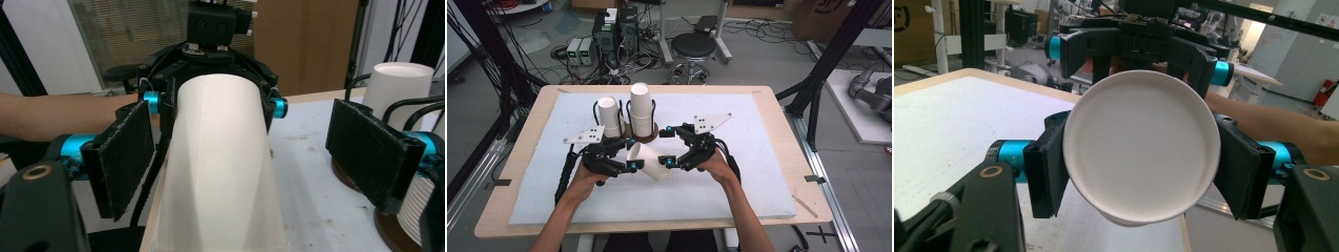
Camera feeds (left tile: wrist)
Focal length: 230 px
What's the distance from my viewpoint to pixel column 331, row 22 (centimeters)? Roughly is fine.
171

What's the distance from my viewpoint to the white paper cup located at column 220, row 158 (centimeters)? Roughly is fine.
11

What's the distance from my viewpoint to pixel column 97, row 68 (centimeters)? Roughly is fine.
261

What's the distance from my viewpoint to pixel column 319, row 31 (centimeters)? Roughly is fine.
173

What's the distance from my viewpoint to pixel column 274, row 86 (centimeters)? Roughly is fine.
20

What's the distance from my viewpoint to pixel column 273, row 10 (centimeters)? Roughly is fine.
163

